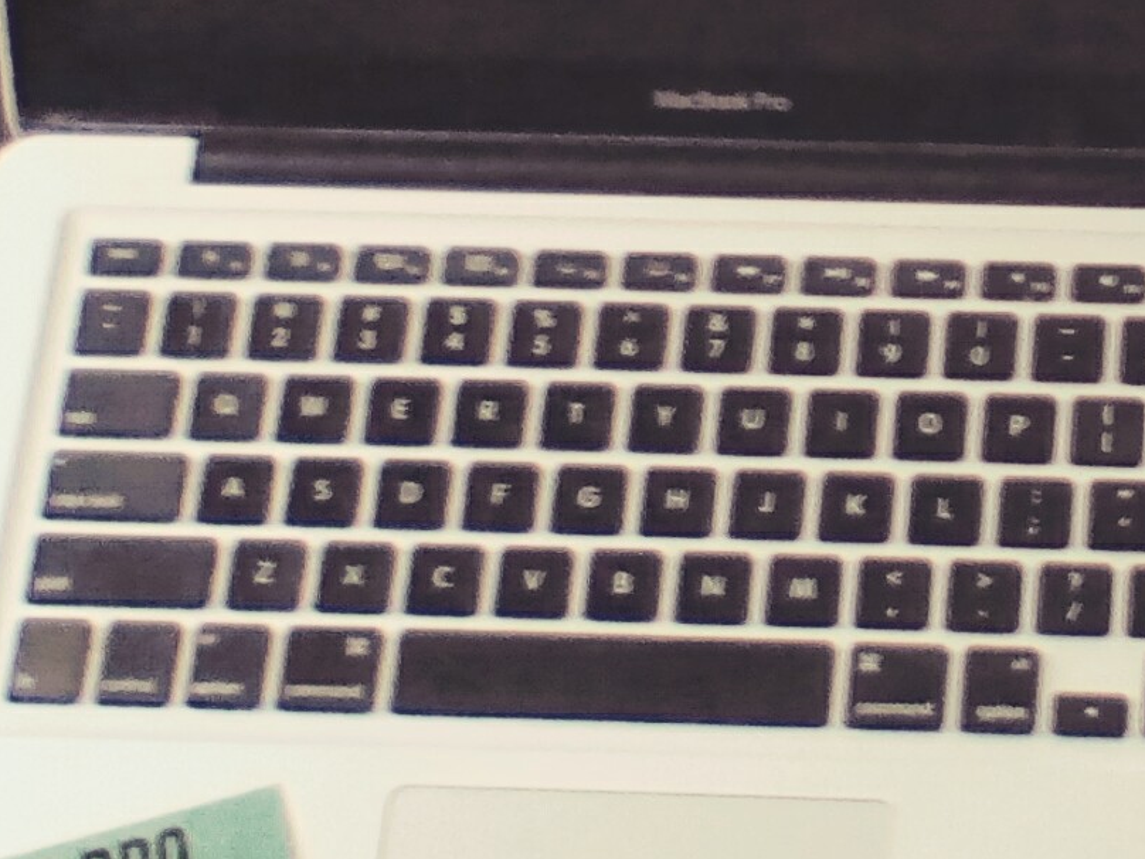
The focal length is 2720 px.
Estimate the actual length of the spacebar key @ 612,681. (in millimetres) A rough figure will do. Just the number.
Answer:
90
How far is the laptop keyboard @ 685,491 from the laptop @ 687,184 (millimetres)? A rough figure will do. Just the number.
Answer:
70
